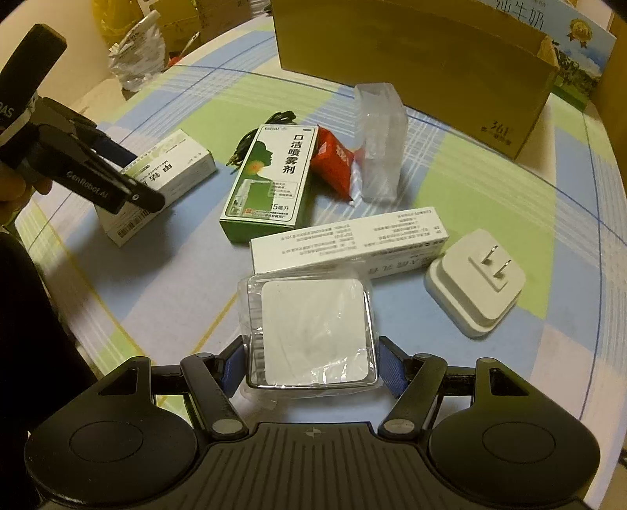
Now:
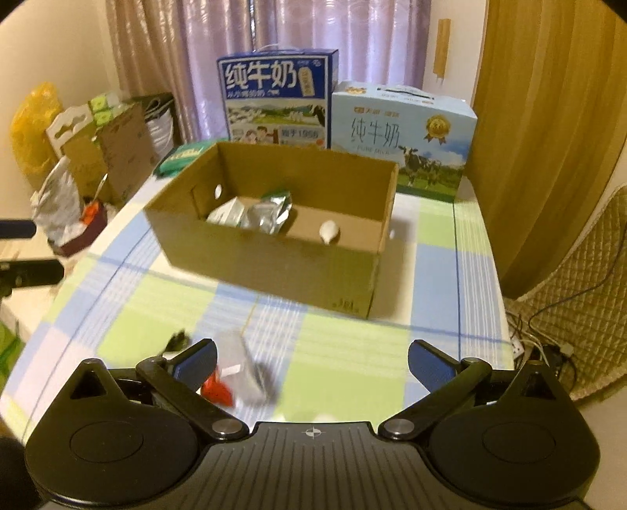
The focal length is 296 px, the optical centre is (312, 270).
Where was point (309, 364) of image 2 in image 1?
[451, 180]
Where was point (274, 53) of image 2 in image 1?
out of view
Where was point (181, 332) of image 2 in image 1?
[287, 111]
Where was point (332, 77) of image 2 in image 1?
out of view
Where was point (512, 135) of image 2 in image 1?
out of view
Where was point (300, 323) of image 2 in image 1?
[440, 139]
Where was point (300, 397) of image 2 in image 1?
[439, 211]
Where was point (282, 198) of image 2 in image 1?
hidden
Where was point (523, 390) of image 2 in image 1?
on the gripper
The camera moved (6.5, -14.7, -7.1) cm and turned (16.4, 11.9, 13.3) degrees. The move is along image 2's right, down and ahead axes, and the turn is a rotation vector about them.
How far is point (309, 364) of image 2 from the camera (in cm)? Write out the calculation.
Match in image 1: (451, 180)
Lens distortion: too large to triangulate
Depth by eye ≈ 35.3 cm
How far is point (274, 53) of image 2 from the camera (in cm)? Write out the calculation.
Match in image 1: out of view, so can't triangulate
Depth by eye ≈ 42.2 cm
